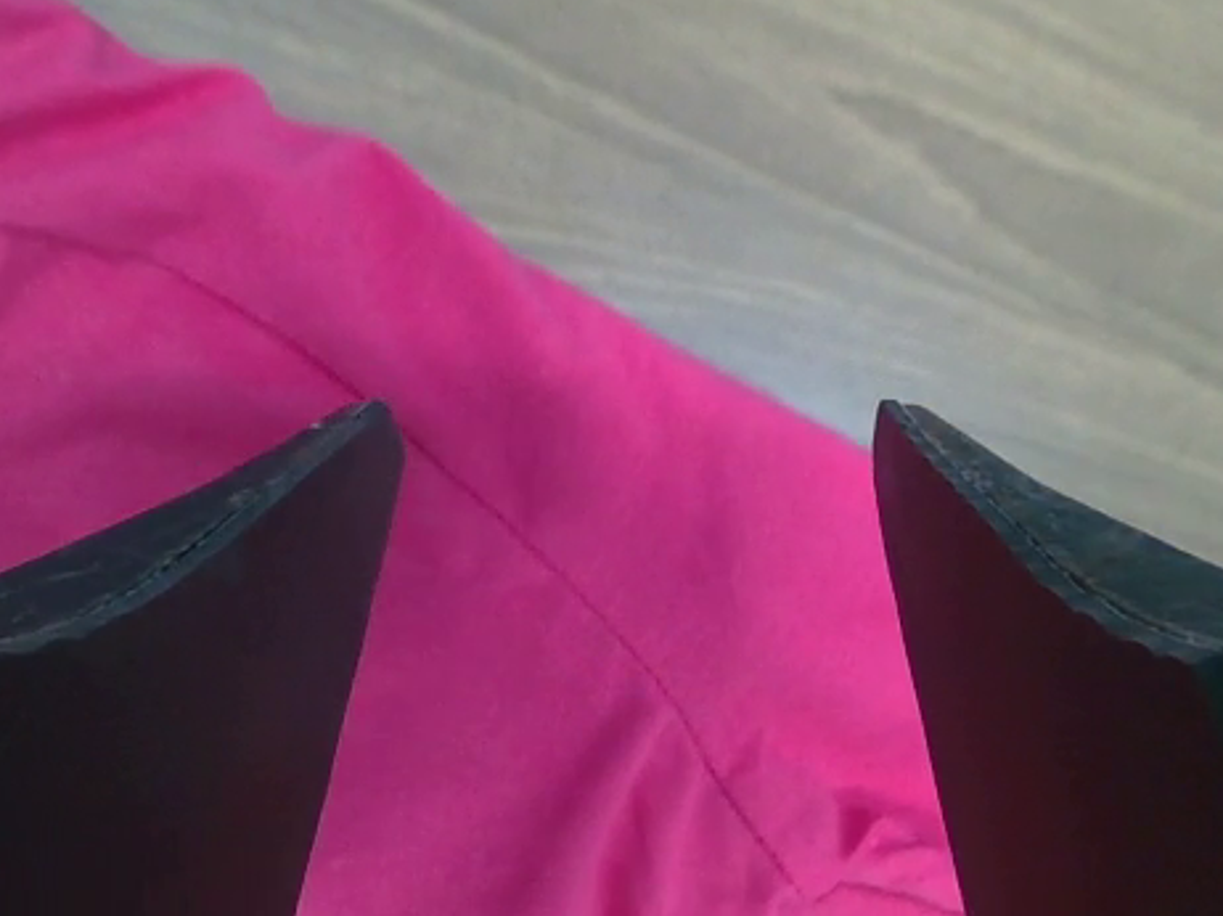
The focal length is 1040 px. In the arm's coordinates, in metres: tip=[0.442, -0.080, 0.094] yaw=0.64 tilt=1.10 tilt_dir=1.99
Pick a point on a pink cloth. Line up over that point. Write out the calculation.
Pink cloth: at (104, 276)
Where the gripper would land: (506, 442)
Gap right in the picture ~ -0.076 m
Gap up in the picture ~ 0.029 m
Picture right, in the arm's axes = (cos(yaw), sin(yaw)) = (cos(0.64), sin(0.64)) = (0.802, 0.597)
Picture up, in the arm's axes = (-sin(yaw), cos(yaw)) = (-0.597, 0.802)
Move = gap right * picture right + gap up * picture up = -0.076 * (0.802, 0.597) + 0.029 * (-0.597, 0.802) = (-0.078, -0.022) m
New position = tip + move = (0.442, -0.080) + (-0.078, -0.022) = (0.364, -0.102) m
Distance to move = sqrt((-0.078)**2 + (-0.022)**2) = 0.081 m
Lined up already (within 0.02 m)? 0.081 >= 0.02, so no
